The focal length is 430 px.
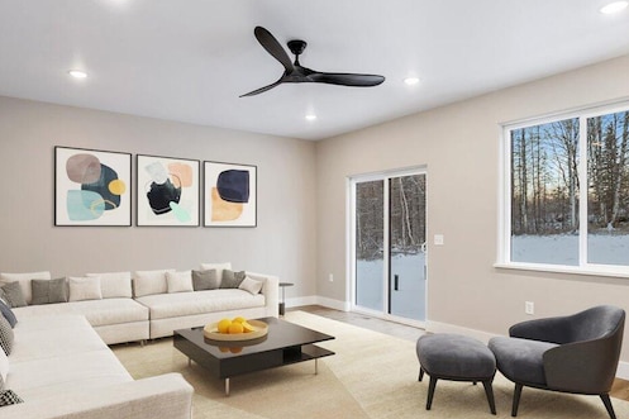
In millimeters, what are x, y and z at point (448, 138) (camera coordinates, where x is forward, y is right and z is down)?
(5187, 1602, -841)

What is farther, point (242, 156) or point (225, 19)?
point (242, 156)

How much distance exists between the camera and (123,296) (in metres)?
4.89

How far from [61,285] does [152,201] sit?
1.55 meters

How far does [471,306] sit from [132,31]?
14.1 ft

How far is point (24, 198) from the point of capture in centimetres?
477

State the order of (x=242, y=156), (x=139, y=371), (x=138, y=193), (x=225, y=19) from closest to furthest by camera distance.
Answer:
(x=225, y=19)
(x=139, y=371)
(x=138, y=193)
(x=242, y=156)

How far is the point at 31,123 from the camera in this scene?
4.85m

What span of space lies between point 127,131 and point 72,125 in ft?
2.05

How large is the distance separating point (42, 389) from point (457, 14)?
349cm

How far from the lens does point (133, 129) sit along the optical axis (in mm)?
5527

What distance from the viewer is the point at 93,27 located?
3161 millimetres

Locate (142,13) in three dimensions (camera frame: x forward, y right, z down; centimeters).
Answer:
(297, -119, -135)

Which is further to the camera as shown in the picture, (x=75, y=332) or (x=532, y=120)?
(x=532, y=120)

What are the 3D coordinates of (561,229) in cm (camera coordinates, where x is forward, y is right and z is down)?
(429, 244, 21)

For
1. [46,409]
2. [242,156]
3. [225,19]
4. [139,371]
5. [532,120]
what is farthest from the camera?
[242,156]

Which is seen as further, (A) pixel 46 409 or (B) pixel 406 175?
(B) pixel 406 175

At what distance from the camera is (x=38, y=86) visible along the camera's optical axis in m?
4.41

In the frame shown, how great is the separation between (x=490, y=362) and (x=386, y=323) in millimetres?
2940

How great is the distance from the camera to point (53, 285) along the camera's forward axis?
4.43 m

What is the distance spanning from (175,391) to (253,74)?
320 cm

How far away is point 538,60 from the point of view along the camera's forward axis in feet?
12.7

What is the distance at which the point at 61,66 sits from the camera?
12.8 feet
